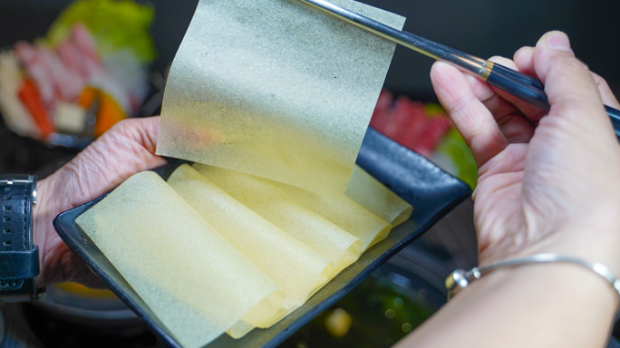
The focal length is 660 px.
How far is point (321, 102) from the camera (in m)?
0.310
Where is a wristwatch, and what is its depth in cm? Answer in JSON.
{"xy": [9, 238], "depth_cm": 32.7}
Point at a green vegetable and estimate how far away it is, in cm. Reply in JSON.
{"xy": [108, 24], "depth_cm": 61.3}
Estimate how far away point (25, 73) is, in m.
0.574
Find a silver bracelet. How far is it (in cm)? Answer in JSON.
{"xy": [596, 268], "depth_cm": 22.9}
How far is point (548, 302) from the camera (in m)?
0.222
